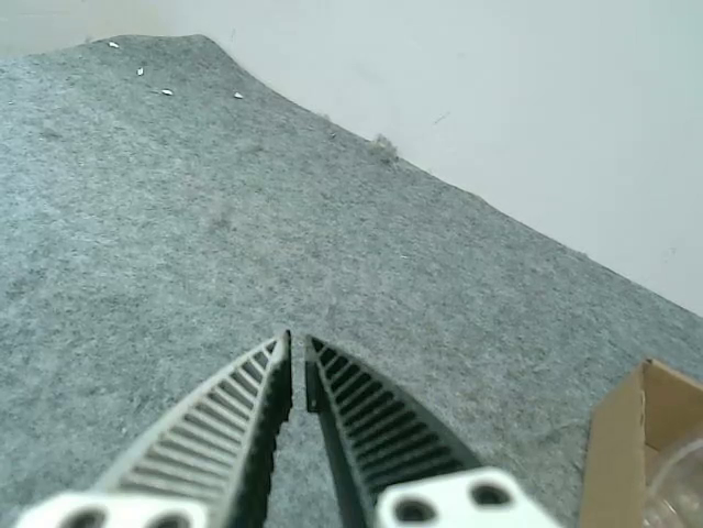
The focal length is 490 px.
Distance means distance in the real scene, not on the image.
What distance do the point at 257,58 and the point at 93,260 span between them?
347 millimetres

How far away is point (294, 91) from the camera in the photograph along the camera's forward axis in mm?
538

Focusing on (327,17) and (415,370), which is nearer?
(415,370)

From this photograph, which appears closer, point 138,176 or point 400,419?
point 400,419

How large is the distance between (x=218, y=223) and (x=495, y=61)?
11.24 inches

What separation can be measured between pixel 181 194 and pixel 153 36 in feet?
0.748

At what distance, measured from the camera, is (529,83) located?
42.6cm

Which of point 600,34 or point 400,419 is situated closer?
point 400,419

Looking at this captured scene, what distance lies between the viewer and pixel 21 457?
188 millimetres

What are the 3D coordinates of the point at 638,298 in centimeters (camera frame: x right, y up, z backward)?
(23.8, -2.6, -40.9)

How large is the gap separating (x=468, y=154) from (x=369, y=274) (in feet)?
0.716

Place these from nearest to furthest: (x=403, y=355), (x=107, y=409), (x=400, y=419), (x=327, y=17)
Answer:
(x=400, y=419), (x=107, y=409), (x=403, y=355), (x=327, y=17)

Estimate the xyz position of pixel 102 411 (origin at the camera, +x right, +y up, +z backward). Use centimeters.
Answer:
(-10.4, -6.1, -20.9)

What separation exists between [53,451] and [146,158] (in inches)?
8.07

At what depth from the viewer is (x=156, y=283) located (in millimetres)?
267

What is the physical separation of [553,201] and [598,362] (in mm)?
177

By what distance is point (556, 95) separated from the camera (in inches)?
16.56

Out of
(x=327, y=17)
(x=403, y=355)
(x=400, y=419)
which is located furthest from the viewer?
(x=327, y=17)

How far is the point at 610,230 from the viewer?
449mm

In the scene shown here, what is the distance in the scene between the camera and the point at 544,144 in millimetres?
445

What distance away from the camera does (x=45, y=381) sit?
0.212 m

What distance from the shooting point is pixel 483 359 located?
30.7 cm

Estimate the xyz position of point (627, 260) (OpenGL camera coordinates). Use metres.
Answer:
(0.254, 0.006, -0.453)
